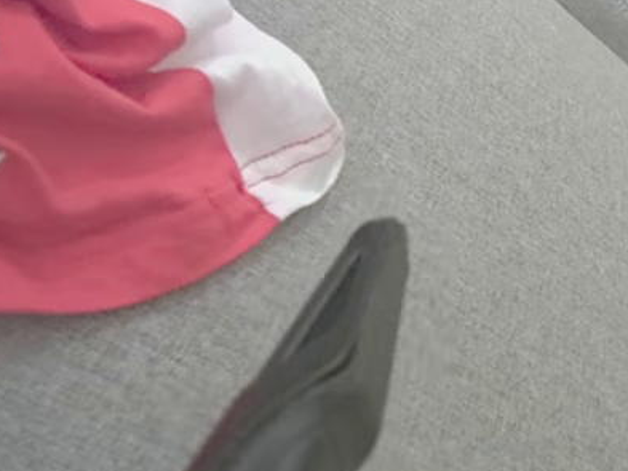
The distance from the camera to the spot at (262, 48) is 0.21 m.
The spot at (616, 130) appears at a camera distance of 0.35 m.
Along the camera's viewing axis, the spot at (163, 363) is 0.19 m out.
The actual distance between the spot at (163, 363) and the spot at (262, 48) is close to 0.08 m.
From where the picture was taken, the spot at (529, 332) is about 0.24 m away.
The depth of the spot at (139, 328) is 0.19 m.
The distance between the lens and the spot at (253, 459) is 0.08 m.
